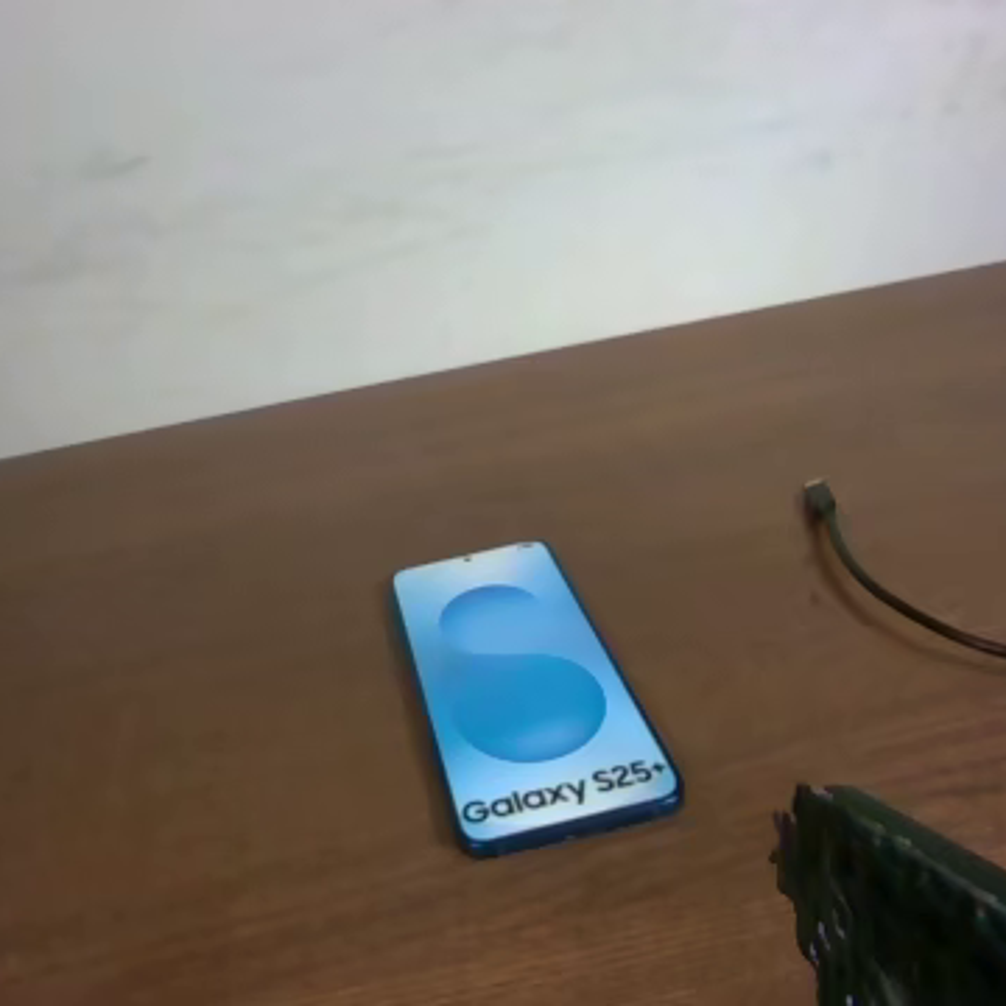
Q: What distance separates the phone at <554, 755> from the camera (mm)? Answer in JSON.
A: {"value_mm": 315}
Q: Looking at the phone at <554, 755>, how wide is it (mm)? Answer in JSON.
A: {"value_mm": 74}
